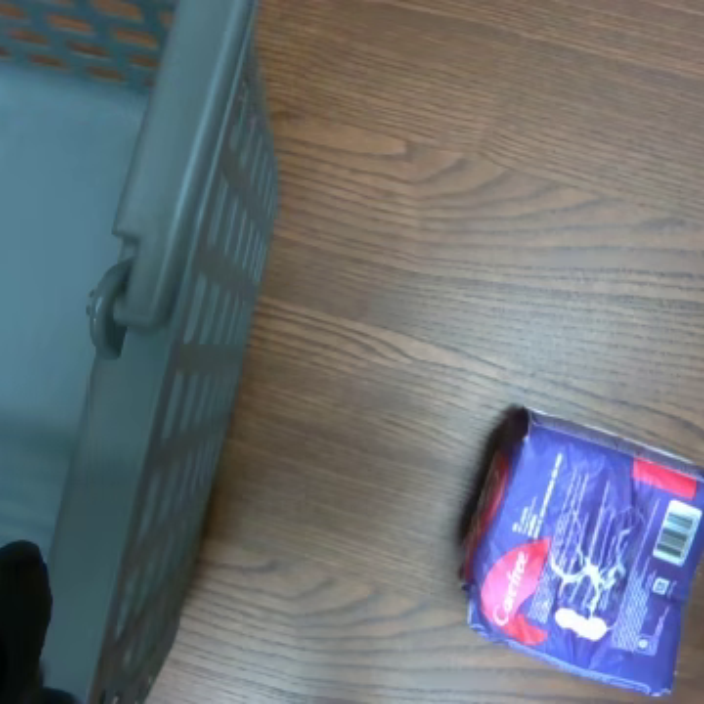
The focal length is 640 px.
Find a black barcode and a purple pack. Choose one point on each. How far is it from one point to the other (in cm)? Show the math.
Black barcode: at (683, 517), depth ≈ 34.9 cm
Purple pack: at (595, 511), depth ≈ 34.9 cm
Difference across the image ≈ 4.9 cm
Depth difference = 34.9 − 34.9 = 0.0 cm
Straight-line distance = √(difference across the image² + depth difference²) = √(4.9² + 0.0²) = 4.9 cm
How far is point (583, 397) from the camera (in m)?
0.408
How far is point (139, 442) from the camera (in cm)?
14.1
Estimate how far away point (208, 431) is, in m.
0.318
